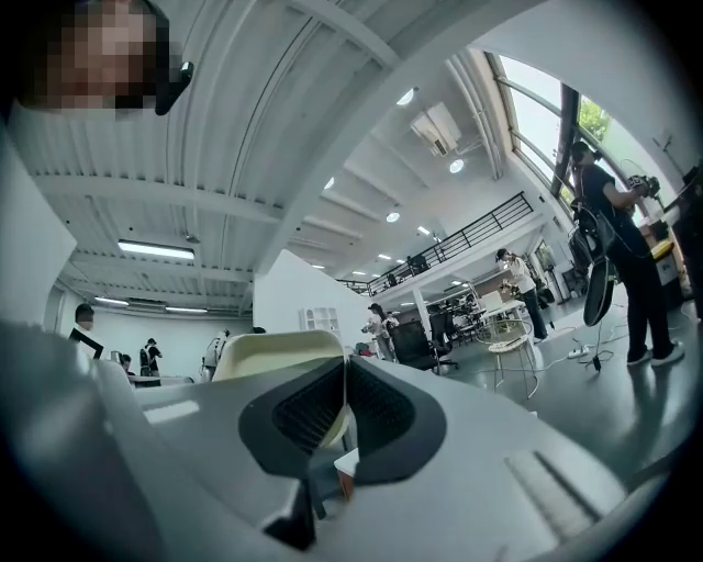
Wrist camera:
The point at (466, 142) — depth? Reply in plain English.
The point at (466, 142) has a depth from the camera of 3.51 m.
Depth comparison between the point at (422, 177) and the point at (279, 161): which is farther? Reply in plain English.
Of the point at (422, 177) and the point at (279, 161), the one farther from the camera is the point at (422, 177).
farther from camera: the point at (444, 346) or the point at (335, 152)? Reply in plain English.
Comparing how far the point at (444, 346) and the point at (335, 152) are from the camera, the farther is the point at (444, 346).
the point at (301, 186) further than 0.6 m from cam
yep
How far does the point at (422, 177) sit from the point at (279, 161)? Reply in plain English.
The distance of the point at (279, 161) from the point at (422, 177) is about 5.81 m.
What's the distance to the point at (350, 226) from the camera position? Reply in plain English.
The scene depth at the point at (350, 226) is 7.66 m.
